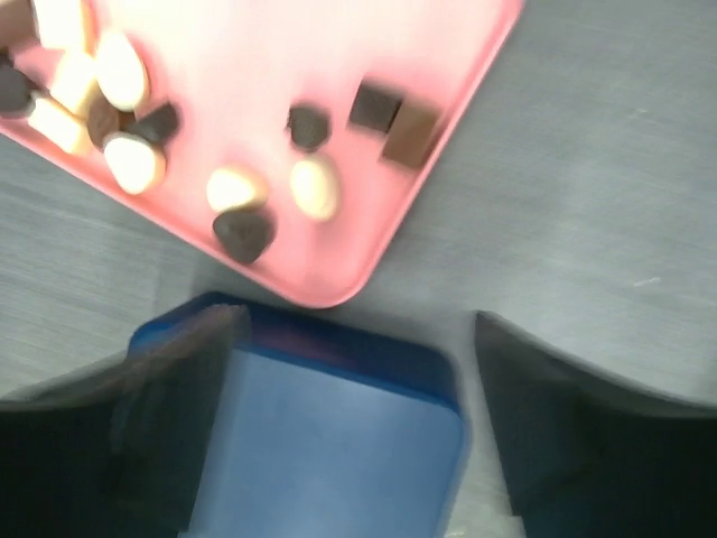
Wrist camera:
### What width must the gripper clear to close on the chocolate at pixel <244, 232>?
about 3.2 cm

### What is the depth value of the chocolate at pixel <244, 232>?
about 25.4 cm

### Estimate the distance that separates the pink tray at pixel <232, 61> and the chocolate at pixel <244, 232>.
about 10.0 cm

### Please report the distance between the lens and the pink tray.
about 25.4 cm

